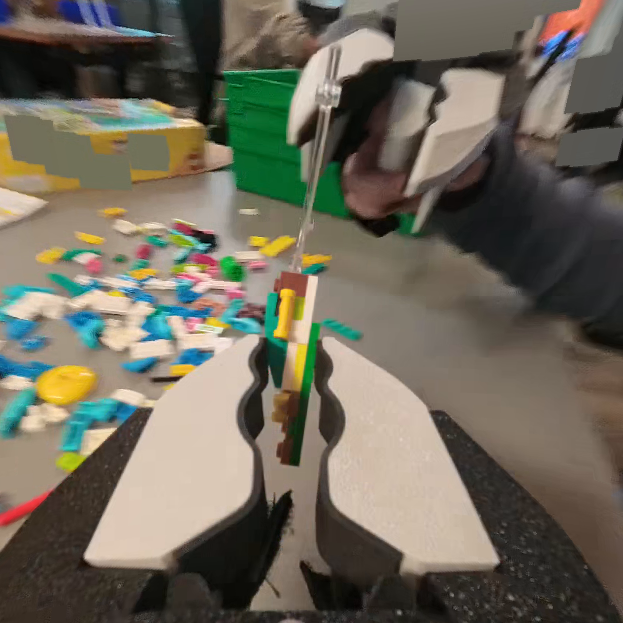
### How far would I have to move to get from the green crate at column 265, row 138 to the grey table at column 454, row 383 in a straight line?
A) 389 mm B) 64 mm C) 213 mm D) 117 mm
A)

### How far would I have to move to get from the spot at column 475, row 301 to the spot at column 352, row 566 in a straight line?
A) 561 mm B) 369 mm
B)

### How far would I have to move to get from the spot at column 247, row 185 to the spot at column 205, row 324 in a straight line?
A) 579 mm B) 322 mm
B)

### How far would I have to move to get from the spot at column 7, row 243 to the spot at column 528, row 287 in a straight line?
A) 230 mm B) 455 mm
B)

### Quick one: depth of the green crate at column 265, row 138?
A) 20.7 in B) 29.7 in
A)

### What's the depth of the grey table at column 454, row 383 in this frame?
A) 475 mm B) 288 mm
B)

